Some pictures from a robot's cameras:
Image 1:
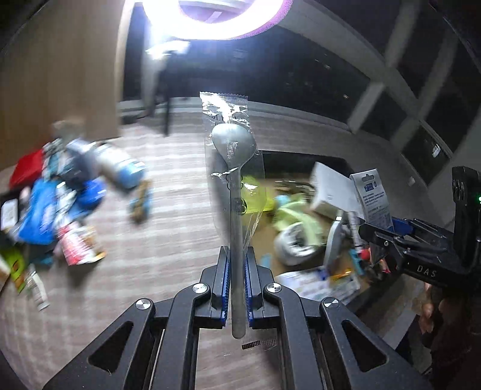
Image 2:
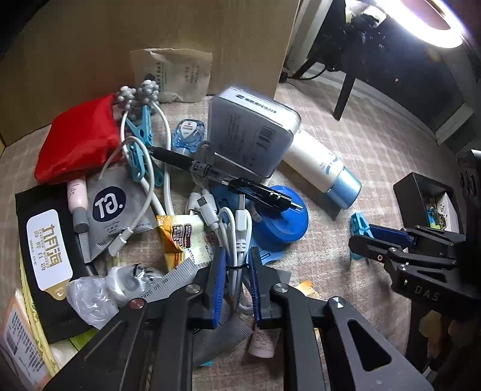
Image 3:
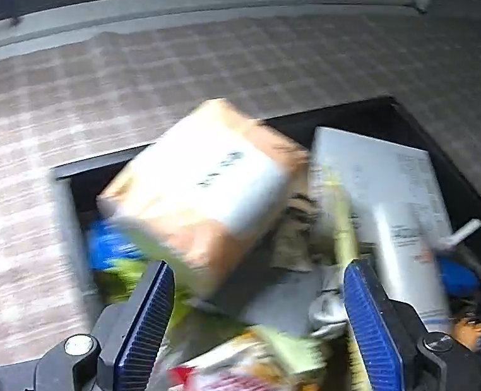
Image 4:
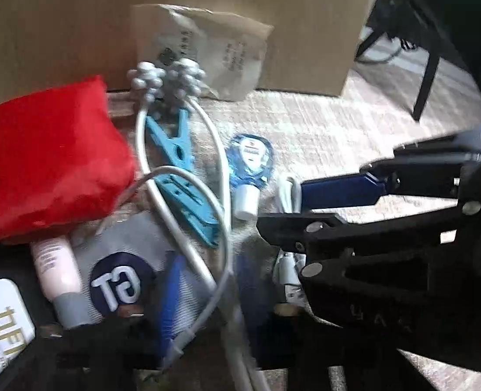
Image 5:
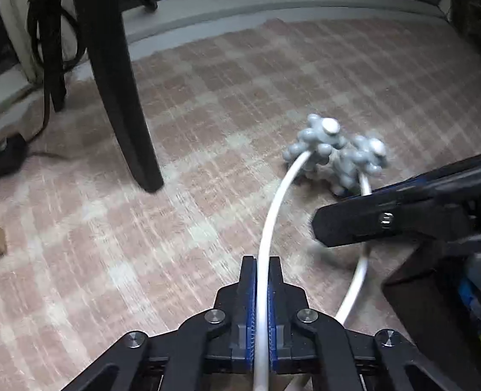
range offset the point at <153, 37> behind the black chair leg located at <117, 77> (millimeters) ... 90
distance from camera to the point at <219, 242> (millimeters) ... 126
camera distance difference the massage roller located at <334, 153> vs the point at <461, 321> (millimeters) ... 57
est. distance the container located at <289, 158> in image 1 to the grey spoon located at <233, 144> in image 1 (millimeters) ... 287
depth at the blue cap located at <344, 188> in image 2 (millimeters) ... 157
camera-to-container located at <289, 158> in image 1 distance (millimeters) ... 385
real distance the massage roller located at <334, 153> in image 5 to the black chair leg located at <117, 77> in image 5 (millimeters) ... 116
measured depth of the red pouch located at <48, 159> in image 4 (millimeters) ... 106
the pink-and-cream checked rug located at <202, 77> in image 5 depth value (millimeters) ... 173
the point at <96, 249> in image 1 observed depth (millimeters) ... 202
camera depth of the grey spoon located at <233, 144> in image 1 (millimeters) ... 127
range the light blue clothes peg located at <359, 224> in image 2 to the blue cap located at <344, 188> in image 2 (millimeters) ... 44
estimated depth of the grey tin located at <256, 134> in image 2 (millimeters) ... 125
